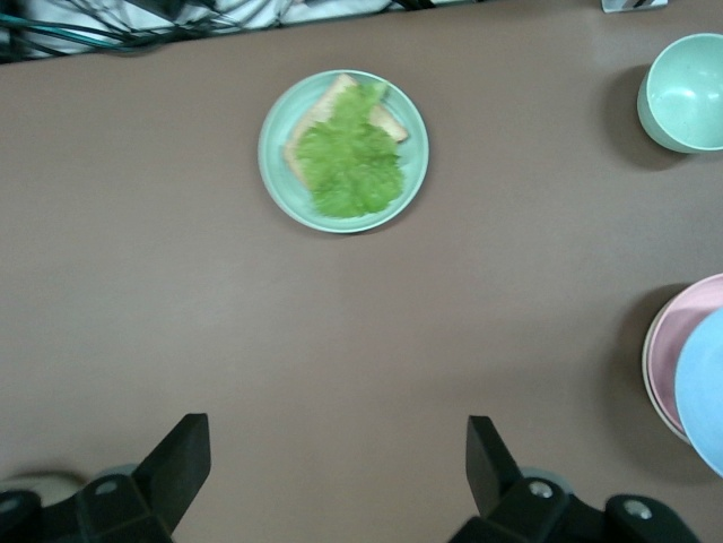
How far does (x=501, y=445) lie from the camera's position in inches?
5.09

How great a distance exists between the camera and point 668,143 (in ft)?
1.622

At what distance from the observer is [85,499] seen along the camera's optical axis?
10.2 centimetres

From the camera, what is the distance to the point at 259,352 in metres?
0.522

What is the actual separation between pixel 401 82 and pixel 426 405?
39.3 cm

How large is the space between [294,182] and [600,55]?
408 millimetres

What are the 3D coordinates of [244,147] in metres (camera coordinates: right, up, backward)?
(-0.148, 0.158, -0.537)

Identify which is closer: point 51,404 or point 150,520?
point 150,520

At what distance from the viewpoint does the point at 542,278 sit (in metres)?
0.521

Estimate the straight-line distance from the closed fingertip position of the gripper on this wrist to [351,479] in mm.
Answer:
386

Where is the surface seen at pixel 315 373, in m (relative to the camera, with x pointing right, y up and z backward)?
(-0.058, -0.115, -0.518)

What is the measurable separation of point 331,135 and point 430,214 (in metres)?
0.149

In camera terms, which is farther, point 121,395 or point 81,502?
point 121,395

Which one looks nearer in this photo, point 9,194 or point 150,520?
point 150,520

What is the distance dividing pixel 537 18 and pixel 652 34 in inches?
5.60

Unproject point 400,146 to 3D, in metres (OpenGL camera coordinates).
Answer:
(0.042, 0.155, -0.522)

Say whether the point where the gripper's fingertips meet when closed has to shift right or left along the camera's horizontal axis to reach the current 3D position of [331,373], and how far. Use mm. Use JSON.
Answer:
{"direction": "left", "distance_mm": 29}

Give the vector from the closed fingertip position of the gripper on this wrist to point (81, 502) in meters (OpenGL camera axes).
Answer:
(-0.056, 0.009, 0.063)

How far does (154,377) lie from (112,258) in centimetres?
15.4

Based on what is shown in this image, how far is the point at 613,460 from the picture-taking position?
1.658ft

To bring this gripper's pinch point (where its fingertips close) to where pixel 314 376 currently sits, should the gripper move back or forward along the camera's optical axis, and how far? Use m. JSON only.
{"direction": "forward", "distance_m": 0.354}

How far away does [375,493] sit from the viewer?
0.507 meters

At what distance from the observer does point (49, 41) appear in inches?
21.94

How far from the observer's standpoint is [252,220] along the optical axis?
0.532 m

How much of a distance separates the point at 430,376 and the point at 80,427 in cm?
42.4
